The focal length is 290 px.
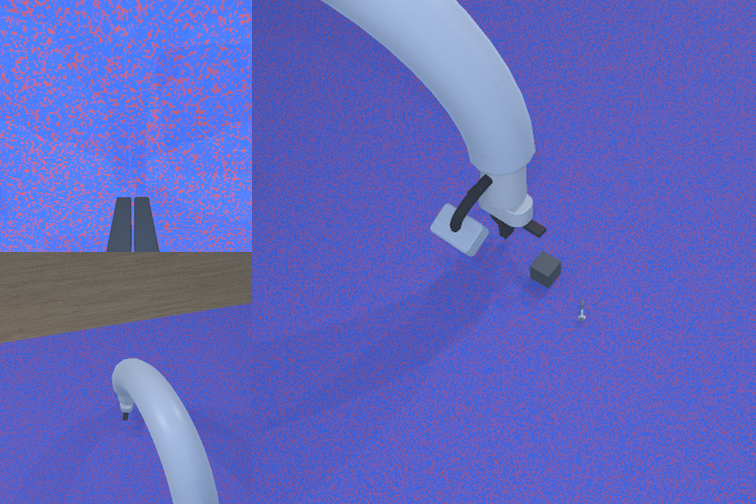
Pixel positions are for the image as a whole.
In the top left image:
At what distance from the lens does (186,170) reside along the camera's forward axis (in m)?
0.11

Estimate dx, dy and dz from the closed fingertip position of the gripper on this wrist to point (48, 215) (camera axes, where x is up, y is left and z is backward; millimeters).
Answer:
(-6, 35, -21)

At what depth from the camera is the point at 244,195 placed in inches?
4.59

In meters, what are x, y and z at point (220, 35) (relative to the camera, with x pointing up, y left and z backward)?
(0.029, -0.030, -0.091)

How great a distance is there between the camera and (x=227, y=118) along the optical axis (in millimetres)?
103

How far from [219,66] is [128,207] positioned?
0.180 ft

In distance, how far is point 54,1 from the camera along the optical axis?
0.09m

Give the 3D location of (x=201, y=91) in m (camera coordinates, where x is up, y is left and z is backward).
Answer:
(0.012, -0.026, -0.099)

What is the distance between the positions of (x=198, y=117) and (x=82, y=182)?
52 mm

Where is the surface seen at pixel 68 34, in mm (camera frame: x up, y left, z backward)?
(29, 18, -92)

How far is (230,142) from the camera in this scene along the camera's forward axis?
107mm

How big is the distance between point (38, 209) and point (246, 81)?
9.6 centimetres

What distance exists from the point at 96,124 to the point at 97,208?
39 mm

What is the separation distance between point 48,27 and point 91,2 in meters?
0.02

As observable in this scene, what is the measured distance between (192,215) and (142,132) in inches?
1.76

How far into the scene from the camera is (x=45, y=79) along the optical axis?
98 millimetres

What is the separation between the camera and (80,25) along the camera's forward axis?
9.1cm

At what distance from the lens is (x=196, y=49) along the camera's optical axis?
93 millimetres

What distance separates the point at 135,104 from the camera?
0.10m
